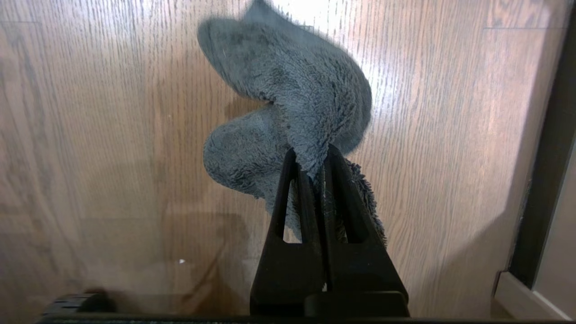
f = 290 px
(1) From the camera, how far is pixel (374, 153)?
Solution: 473 millimeters from the camera.
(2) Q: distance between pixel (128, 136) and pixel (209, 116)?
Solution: The distance is about 130 millimeters.
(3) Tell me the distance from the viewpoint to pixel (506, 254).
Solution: The depth is 534 millimeters.
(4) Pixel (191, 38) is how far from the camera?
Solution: The depth is 417 millimeters.
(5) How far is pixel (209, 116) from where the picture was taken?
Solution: Close to 444 millimeters.
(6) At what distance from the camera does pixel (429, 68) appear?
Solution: I'd say 448 millimeters.
